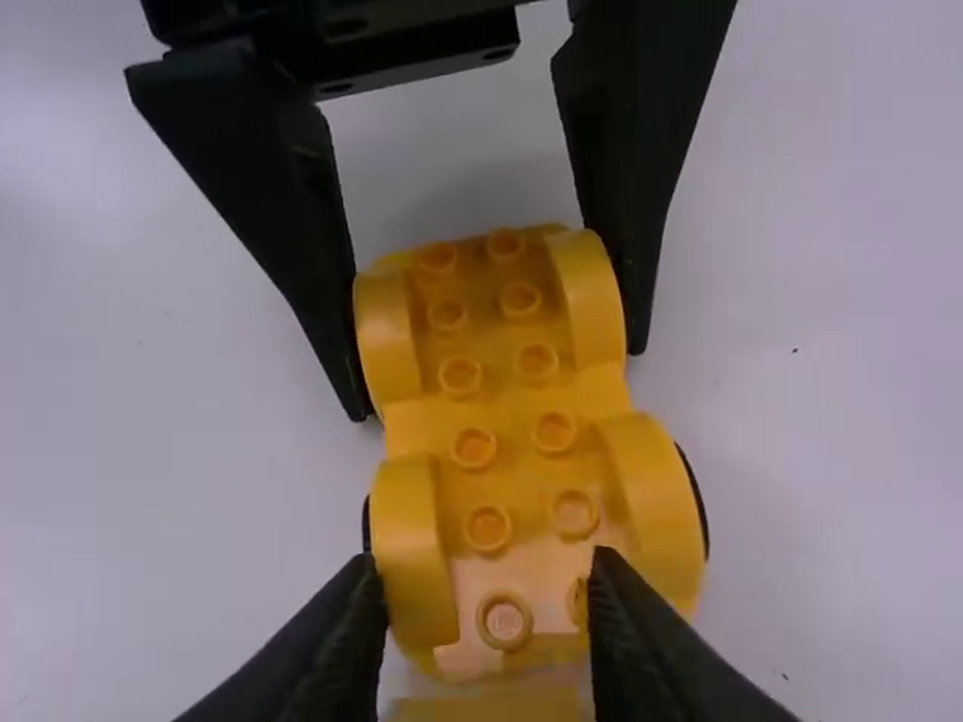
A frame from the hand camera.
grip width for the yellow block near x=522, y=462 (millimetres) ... 54
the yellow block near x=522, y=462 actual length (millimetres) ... 91
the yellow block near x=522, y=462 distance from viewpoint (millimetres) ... 115
